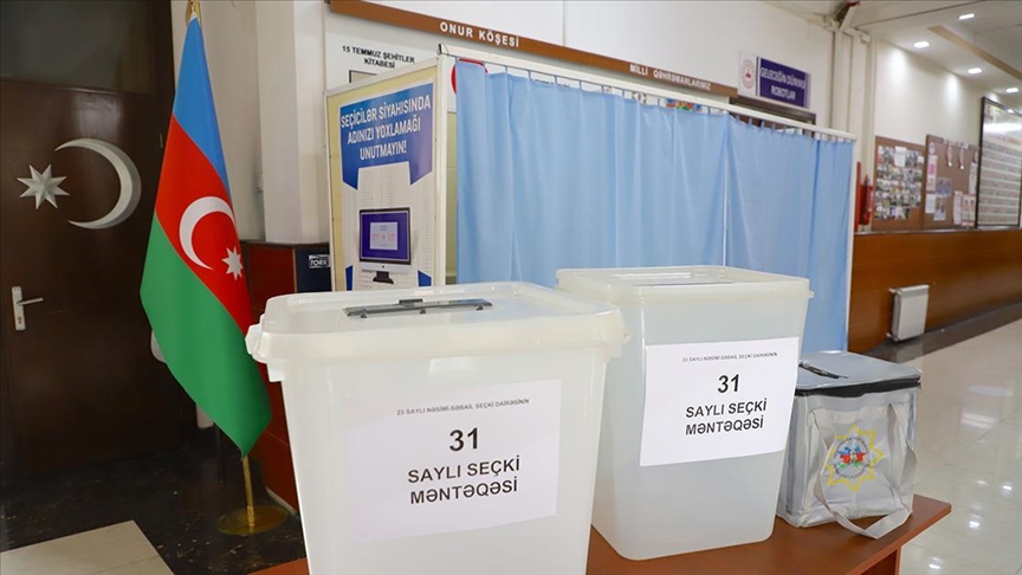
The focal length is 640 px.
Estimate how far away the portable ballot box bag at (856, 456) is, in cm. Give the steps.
Edge pixels: (868, 355), (842, 526)
Actual span ≈ 26.7 cm
Span in the image = √((868 − 842)² + (526 − 355)²) = 173 px
Distance from the camera = focal length × actual span ÷ span in the image = 640 × 26.7 ÷ 173 = 98.8 cm
